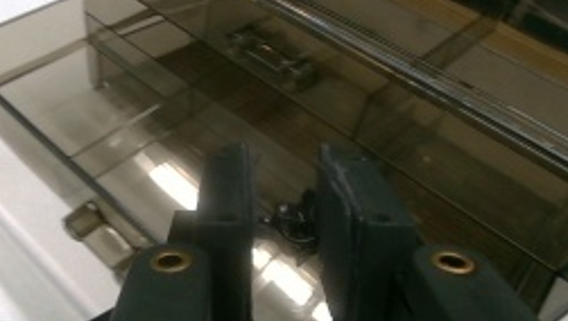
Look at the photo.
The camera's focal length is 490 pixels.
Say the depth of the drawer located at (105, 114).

Maybe 26 cm.

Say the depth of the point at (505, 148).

Maybe 14 cm.

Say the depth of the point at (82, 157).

Maybe 23 cm.

